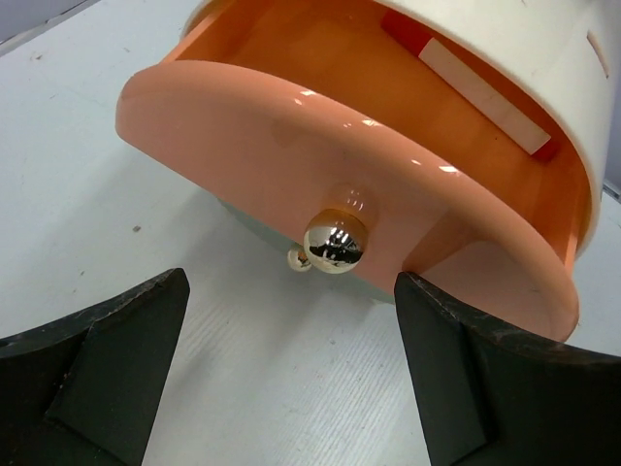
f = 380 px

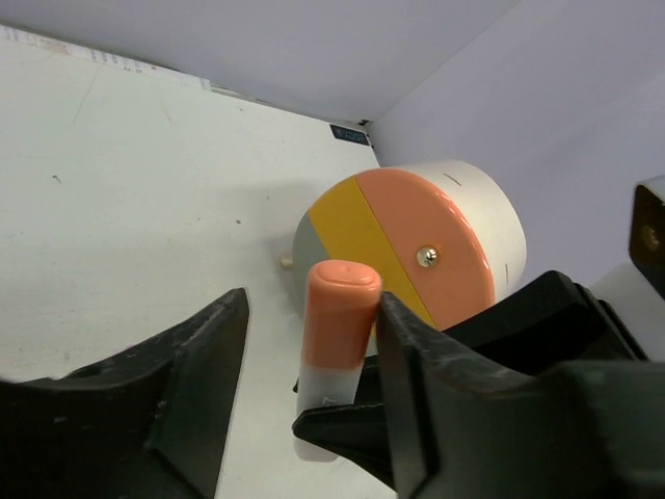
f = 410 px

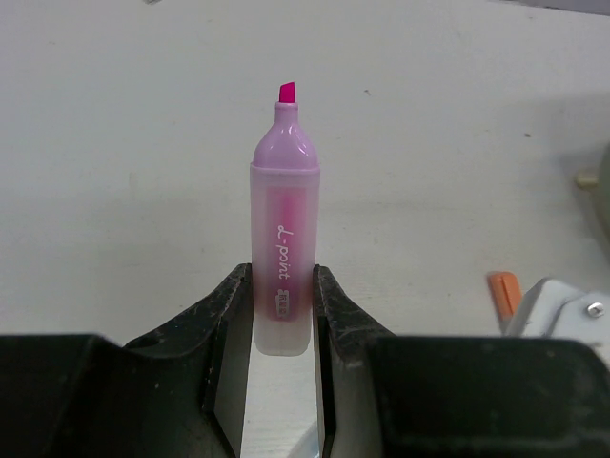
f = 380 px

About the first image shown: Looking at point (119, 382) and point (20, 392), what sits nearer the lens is point (20, 392).
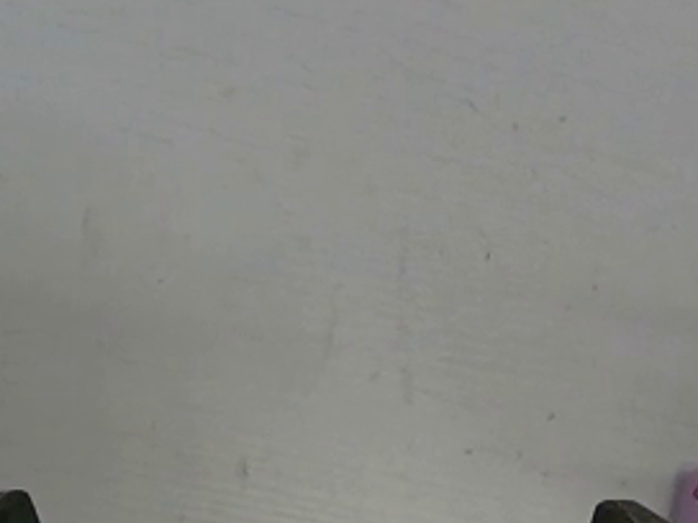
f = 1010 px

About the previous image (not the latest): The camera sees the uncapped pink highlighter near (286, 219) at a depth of 12.7 cm.
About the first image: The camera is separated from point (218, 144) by 13.7 cm.
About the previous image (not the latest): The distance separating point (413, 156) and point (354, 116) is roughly 7.9 cm.
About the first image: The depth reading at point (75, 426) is 8.0 cm.
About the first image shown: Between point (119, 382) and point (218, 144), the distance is 8.3 cm.
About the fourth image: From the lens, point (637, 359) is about 37.3 cm away.
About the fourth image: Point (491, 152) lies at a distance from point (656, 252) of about 7.4 cm.
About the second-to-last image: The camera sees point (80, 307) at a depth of 30.5 cm.
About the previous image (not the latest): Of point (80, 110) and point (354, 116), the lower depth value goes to point (80, 110).
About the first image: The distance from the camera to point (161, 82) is 12.7 cm.
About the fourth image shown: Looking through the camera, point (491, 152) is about 38.9 cm away.
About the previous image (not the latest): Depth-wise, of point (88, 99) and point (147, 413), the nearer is point (147, 413).
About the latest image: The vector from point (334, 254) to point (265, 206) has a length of 3.0 cm.
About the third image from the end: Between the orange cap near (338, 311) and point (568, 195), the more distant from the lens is point (568, 195).
